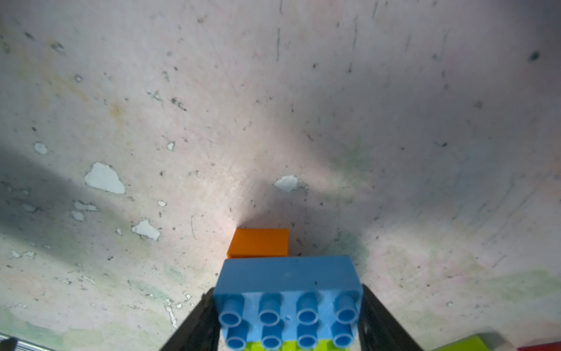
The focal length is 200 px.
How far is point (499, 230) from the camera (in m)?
0.110
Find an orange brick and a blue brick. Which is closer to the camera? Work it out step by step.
Orange brick: at (254, 243), depth ≈ 10.9 cm
Blue brick: at (283, 299), depth ≈ 7.8 cm
Compare the depths: 7.8 < 10.9
Closer to the camera: blue brick
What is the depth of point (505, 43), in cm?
7.4
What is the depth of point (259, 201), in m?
0.111
